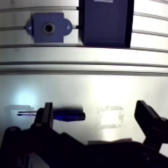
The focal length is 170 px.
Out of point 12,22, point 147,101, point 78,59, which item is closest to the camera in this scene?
point 12,22

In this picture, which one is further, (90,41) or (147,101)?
(147,101)

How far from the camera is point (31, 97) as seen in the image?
494 mm

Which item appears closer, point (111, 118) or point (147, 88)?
point (147, 88)

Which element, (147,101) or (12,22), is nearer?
(12,22)

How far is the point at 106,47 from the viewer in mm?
436

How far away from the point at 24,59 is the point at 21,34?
71 millimetres

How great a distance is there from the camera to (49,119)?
0.446 feet

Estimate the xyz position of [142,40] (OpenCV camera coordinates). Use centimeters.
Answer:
(17.0, -12.3, 46.5)

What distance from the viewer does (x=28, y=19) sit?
0.40 meters

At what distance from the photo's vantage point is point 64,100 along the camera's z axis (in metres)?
0.51

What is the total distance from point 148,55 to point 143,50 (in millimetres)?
23

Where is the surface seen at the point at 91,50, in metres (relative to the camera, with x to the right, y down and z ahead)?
(0.022, -0.092, 0.463)

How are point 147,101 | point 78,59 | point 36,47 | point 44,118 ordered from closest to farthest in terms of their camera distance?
1. point 44,118
2. point 36,47
3. point 78,59
4. point 147,101

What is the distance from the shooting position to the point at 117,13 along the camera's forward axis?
416 millimetres

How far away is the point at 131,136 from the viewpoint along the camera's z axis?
0.62m

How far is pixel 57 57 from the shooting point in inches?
18.09

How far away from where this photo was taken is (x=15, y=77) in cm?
45.7

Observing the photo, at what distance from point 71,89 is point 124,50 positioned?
189 mm

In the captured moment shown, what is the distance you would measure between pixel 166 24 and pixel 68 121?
42.4 cm

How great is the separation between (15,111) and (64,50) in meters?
0.25

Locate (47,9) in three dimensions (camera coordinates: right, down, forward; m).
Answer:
(-0.090, -0.189, 0.399)

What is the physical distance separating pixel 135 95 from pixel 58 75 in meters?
0.25
